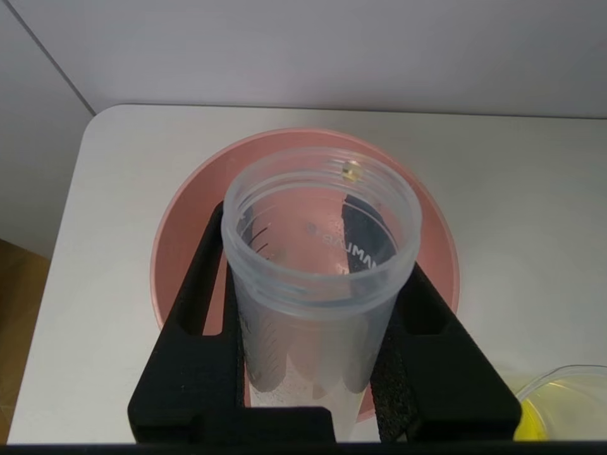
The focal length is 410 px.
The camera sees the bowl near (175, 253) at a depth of 0.215 m.
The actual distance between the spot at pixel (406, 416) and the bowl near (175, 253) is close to 0.169 m.
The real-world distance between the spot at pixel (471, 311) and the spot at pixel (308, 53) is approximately 0.196 m.
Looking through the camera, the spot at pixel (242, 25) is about 0.234 m away.
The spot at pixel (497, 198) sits 0.299 m from the camera.
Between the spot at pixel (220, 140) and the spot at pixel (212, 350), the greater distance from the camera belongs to the spot at pixel (220, 140).
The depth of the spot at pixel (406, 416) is 0.072 m.
